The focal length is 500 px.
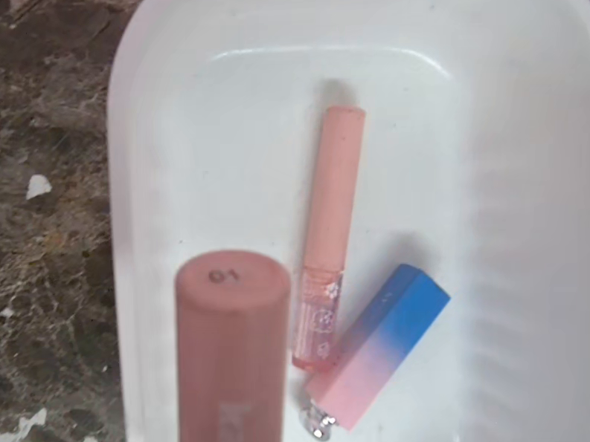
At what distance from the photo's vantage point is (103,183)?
0.663 feet

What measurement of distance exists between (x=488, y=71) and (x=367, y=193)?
0.07m

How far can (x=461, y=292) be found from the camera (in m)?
0.24

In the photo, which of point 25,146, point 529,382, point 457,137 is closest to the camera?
point 25,146

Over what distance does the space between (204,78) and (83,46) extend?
51 mm

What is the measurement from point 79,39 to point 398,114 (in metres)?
0.14

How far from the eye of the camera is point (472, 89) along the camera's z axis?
231mm

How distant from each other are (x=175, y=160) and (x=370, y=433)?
0.486 feet

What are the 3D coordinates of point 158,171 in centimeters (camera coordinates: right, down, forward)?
(-5.7, -1.9, 19.8)

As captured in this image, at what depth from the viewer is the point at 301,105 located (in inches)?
8.55

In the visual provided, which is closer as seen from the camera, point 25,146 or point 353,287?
point 25,146

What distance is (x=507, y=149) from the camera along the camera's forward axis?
221 millimetres

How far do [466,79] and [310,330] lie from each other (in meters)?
0.12

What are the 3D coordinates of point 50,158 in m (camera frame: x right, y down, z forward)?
(-0.102, -0.024, 0.196)

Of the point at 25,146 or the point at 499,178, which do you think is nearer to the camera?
the point at 25,146

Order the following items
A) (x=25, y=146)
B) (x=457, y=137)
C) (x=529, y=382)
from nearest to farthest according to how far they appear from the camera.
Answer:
1. (x=25, y=146)
2. (x=529, y=382)
3. (x=457, y=137)

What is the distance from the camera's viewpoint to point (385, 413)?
0.787ft

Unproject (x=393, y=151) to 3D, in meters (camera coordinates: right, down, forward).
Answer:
(0.042, -0.029, 0.230)

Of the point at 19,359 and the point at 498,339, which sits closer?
the point at 19,359

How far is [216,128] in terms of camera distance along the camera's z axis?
0.21m

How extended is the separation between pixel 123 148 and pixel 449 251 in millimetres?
160

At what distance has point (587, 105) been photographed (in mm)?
184

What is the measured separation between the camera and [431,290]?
8.61 inches
